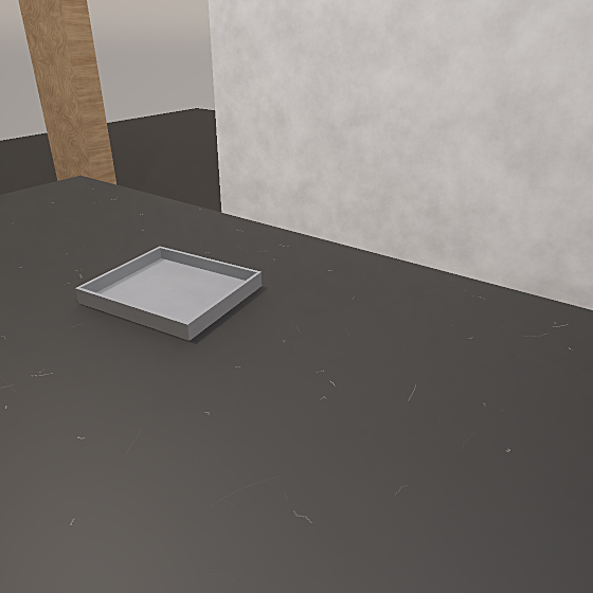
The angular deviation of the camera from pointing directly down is 62°.
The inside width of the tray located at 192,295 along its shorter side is 9.8 cm.
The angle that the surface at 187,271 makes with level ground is 1°.
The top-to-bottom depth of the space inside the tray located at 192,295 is 1.2 cm.
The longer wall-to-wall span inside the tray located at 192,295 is 11.4 cm.
